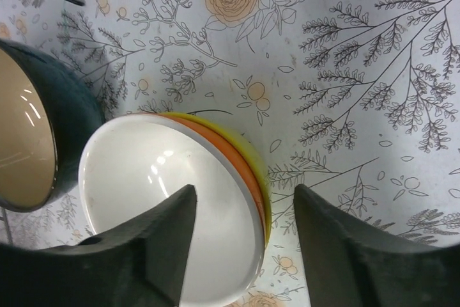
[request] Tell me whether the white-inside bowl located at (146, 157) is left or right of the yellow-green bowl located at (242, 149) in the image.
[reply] left
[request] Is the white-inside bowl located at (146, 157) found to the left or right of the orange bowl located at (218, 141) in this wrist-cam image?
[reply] left
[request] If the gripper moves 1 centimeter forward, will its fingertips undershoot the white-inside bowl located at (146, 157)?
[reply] Yes
